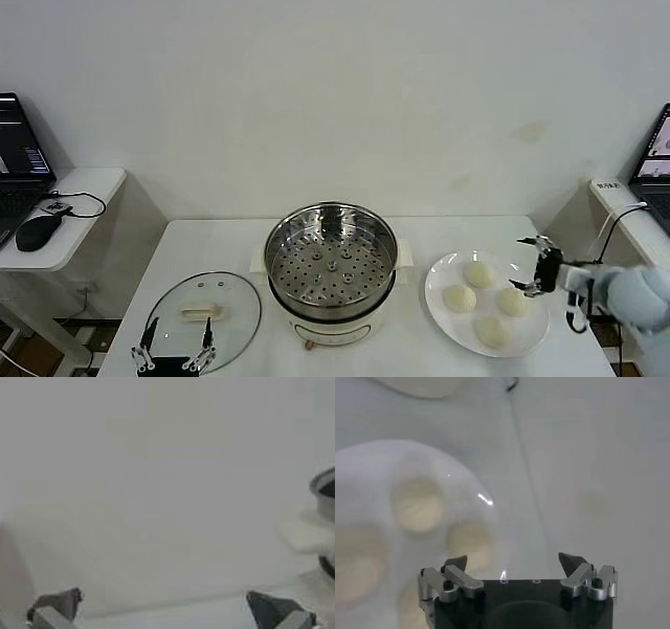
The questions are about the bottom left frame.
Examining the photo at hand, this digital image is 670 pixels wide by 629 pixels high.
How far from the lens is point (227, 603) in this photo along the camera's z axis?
0.704m

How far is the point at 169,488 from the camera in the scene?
71.5cm

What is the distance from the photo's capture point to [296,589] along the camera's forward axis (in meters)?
0.706

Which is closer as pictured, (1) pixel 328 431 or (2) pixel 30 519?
(1) pixel 328 431

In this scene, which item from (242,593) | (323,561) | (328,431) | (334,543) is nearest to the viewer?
(334,543)

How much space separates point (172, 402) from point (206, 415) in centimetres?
5.9

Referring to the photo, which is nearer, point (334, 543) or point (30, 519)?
point (334, 543)

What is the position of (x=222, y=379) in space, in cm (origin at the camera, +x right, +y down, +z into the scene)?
(8.6, -19.5, 67.7)

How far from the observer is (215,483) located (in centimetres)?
70.6

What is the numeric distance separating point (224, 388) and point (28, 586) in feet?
1.594

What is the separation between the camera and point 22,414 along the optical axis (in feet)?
2.361

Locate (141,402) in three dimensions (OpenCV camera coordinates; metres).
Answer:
(-0.043, -0.164, 0.696)

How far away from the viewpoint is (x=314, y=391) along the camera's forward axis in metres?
0.665

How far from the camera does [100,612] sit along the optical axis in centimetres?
76.1

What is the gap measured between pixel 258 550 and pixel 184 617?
6.47 inches

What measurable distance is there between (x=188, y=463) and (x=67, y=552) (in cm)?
26.3

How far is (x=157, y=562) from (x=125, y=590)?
0.075 metres

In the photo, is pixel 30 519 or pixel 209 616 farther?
pixel 30 519

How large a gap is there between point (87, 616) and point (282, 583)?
0.340 meters

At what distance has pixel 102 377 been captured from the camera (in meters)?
0.696

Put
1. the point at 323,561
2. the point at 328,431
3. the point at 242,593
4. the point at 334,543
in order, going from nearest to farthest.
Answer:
the point at 334,543
the point at 323,561
the point at 328,431
the point at 242,593

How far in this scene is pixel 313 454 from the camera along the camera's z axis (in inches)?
26.85

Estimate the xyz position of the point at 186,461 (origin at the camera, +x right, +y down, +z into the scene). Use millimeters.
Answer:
(31, -68, 705)
